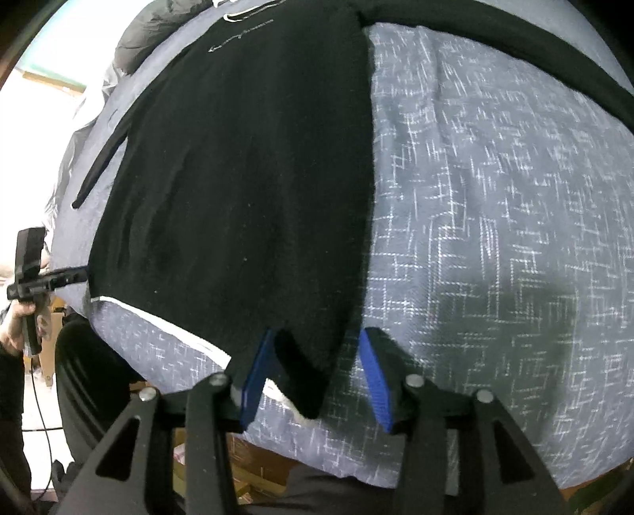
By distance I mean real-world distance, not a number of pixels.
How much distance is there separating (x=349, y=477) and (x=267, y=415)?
0.237ft

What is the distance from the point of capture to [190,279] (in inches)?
6.75

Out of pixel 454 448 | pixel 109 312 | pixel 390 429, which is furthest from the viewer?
pixel 109 312

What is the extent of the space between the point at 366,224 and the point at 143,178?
0.304m

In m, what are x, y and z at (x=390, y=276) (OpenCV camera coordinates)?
(0.037, 0.002, 0.118)

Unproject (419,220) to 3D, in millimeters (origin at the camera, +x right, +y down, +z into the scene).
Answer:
(54, -27, 117)

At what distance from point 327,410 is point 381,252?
0.303ft

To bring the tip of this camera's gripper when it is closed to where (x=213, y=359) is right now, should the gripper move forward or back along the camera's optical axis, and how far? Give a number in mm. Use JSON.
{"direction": "forward", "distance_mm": 24}

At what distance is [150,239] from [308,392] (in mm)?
215

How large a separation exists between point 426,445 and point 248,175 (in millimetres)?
186

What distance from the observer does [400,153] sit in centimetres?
12.7

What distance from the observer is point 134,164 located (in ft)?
0.902

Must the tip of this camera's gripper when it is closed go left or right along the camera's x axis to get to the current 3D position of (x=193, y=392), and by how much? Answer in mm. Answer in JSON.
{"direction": "left", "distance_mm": 43}

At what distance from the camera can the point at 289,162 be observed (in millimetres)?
145

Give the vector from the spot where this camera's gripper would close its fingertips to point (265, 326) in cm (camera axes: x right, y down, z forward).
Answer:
(-3.1, -0.6, 0.7)

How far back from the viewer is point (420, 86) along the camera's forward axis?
0.128 m

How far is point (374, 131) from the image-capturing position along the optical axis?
0.136m

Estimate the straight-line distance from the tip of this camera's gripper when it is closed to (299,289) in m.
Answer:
0.029

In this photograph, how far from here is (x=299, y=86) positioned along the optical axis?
15.5 cm

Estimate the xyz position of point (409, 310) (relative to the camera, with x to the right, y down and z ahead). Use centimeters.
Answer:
(4.5, 1.8, 11.0)

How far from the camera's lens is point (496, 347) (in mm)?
87

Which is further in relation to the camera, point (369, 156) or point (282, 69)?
point (282, 69)

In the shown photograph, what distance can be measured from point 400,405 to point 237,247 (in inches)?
5.26

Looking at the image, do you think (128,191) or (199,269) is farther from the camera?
(128,191)

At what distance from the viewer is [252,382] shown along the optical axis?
0.262 feet

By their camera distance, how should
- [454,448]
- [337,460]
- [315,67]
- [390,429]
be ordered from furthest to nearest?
[315,67] → [337,460] → [454,448] → [390,429]

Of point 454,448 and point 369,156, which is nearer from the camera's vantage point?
point 454,448
